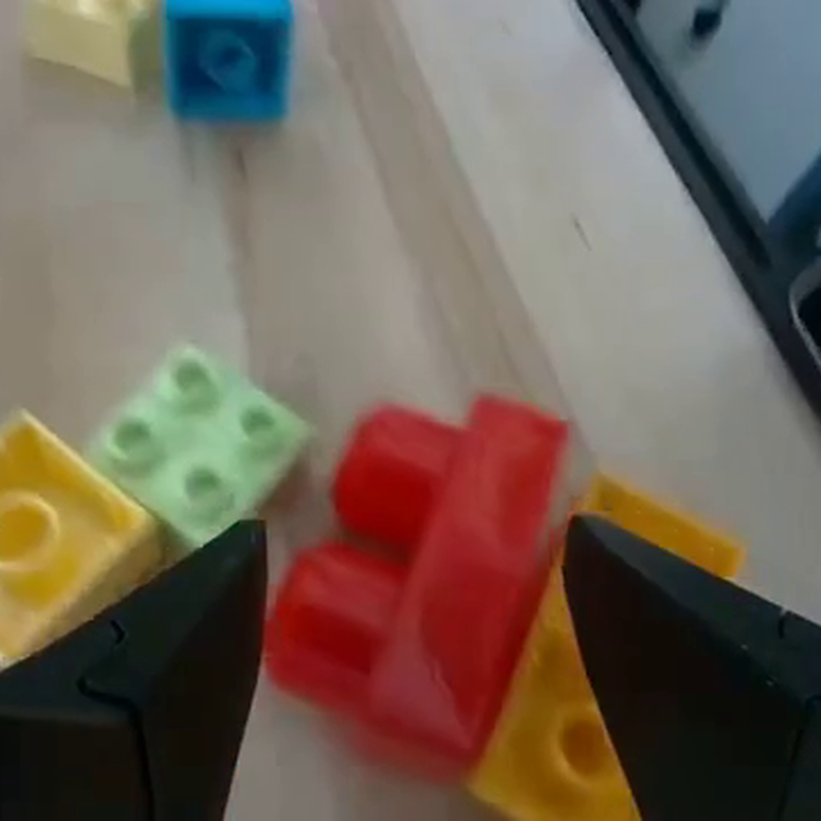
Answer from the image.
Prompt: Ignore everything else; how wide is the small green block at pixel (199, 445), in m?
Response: To grasp the small green block at pixel (199, 445), the gripper must open about 0.03 meters.

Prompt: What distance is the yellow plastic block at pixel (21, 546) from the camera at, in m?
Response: The yellow plastic block at pixel (21, 546) is at a depth of 0.12 meters.

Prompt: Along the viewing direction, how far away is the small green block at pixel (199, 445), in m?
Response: The small green block at pixel (199, 445) appears at a camera distance of 0.14 meters.

